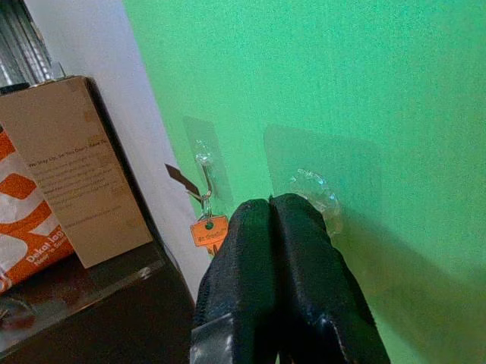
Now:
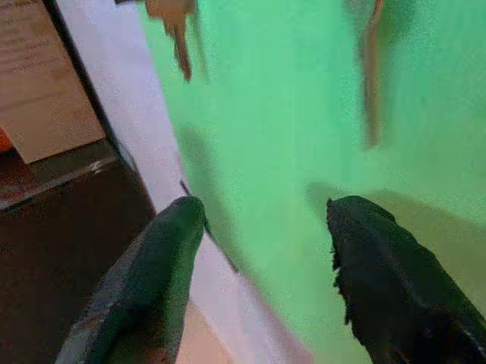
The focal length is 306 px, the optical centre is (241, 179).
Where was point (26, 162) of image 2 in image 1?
[85, 267]
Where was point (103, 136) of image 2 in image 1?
[151, 239]
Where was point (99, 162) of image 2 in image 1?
[147, 268]
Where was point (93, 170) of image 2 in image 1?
[143, 276]
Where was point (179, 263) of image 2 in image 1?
on the gripper
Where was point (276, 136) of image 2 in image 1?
hidden
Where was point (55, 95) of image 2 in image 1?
[113, 209]
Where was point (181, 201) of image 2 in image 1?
on the gripper
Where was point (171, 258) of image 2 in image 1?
on the gripper
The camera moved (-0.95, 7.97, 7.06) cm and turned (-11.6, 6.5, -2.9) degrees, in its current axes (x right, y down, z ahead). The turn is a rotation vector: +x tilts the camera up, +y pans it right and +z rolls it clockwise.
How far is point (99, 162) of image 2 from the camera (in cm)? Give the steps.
Match in image 1: (147, 268)
Lens distortion: small
With the camera's turn undone = (147, 268) rotated by (11.6, -6.5, 2.9) degrees = (109, 200)
Disparity in y = 200 - 162 = 38 px
Pixels from centre = 200 - 179 = 21 px
Depth = (focal length · move down - pixels from centre · move ahead) / disparity = (306 · 7.97 - 21 · 7.06) / 38 = (2438.82 - 148.26) / 38 = 2290.56 / 38 = 60.3 cm
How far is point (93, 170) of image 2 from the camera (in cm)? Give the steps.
Match in image 1: (143, 276)
Lens distortion: small
With the camera's turn undone = (143, 276) rotated by (11.6, -6.5, 2.9) degrees = (105, 208)
Disparity in y = 208 - 170 = 38 px
Pixels from centre = 208 - 179 = 29 px
Depth = (focal length · move down - pixels from centre · move ahead) / disparity = (306 · 7.97 - 29 · 7.06) / 38 = (2438.82 - 204.74) / 38 = 2234.08 / 38 = 58.8 cm
